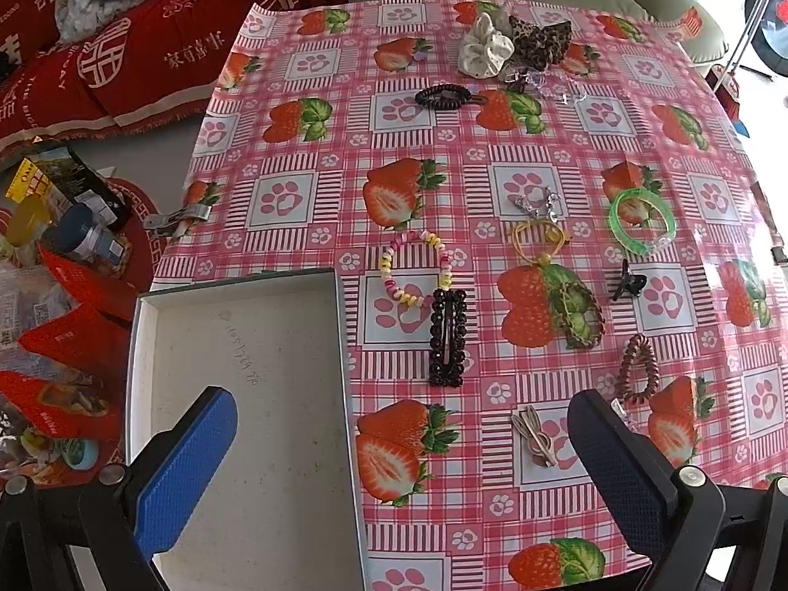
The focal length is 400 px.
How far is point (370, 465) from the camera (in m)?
0.289
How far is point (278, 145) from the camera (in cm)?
43.0
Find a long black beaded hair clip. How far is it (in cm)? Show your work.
Location: (447, 357)
Edge pixels: (446, 386), (449, 290)
Size in pixels = sqrt((449 - 446)^2 + (386 - 290)^2) = 96 px
Real size: about 7.9 cm
Distance from the camera = focal length * real size / size in pixels = 400 * 7.9 / 96 = 32.9 cm
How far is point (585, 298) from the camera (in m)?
0.330
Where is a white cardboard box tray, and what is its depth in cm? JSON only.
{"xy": [272, 540], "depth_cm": 26.0}
